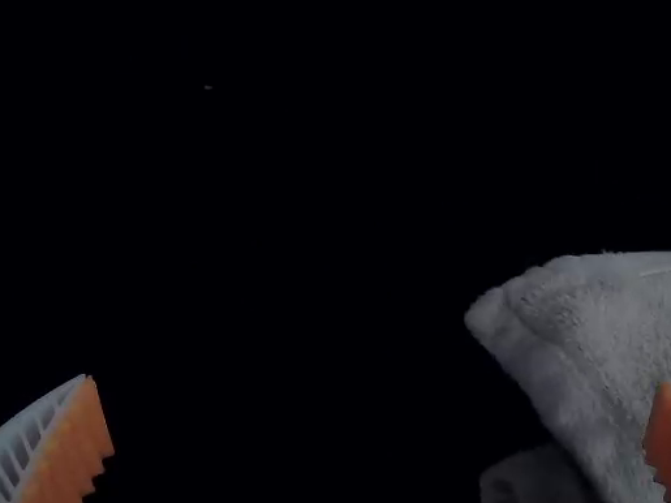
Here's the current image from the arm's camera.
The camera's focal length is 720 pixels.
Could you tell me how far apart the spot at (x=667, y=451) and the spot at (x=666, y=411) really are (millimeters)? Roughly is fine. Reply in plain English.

A string stretched from the spot at (x=667, y=451) to the spot at (x=666, y=411) would measure 6 mm.

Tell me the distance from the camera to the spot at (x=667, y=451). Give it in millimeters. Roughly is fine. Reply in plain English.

The estimated depth of the spot at (x=667, y=451) from the camera is 96 mm.

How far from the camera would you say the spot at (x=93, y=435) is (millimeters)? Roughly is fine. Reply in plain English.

The z-distance from the camera to the spot at (x=93, y=435) is 114 mm.

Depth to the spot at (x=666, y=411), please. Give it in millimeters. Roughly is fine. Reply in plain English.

Seen from the camera, the spot at (x=666, y=411) lies at a depth of 98 mm.

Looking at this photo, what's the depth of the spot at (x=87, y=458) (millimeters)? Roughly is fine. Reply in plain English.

Relative to the camera, the spot at (x=87, y=458) sits at a depth of 111 mm.

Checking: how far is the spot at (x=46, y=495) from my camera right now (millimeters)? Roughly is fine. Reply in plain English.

Relative to the camera, the spot at (x=46, y=495) sits at a depth of 94 mm.

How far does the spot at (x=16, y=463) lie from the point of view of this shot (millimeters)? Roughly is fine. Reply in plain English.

The camera sees the spot at (x=16, y=463) at a depth of 93 mm.

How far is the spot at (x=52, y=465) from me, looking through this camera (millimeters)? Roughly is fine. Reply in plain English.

Seen from the camera, the spot at (x=52, y=465) lies at a depth of 97 mm.

